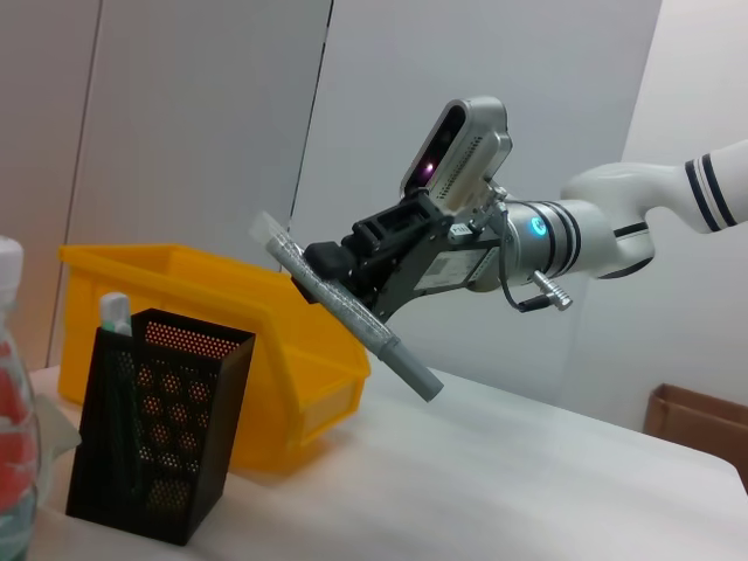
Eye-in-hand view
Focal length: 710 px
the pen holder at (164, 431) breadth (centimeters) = 9.7
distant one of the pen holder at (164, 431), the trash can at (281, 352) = trash can
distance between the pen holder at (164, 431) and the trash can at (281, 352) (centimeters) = 11.0
